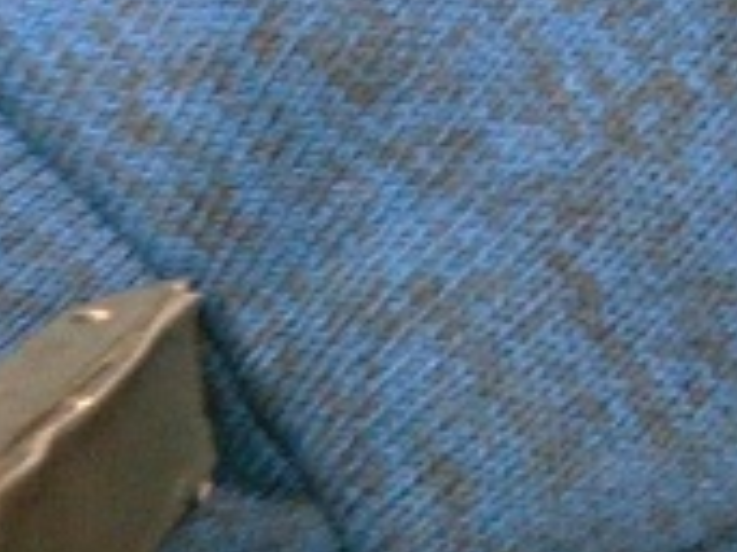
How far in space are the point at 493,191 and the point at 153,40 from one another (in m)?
0.05

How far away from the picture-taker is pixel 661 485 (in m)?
0.09

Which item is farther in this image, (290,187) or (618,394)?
(290,187)

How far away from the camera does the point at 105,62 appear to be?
0.372ft

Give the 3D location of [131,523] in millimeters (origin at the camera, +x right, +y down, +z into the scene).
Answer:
(-19, 21, 83)

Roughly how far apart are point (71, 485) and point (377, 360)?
1.75 inches

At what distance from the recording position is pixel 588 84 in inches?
4.36

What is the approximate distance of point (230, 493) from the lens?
10.0 cm

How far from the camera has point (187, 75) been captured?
12.1 cm

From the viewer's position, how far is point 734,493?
0.09m

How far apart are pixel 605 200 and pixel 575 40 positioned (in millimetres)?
30

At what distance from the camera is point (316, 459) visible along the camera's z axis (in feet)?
0.31

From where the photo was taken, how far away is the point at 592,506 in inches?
3.63

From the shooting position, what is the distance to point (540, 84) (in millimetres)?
113

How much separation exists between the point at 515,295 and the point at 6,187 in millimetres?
57

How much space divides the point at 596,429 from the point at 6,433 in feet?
0.17

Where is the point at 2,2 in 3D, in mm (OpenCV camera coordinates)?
(-44, -34, 124)

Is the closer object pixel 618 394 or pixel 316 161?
pixel 618 394

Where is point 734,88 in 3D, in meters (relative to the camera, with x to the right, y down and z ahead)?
(0.043, -0.022, 0.105)
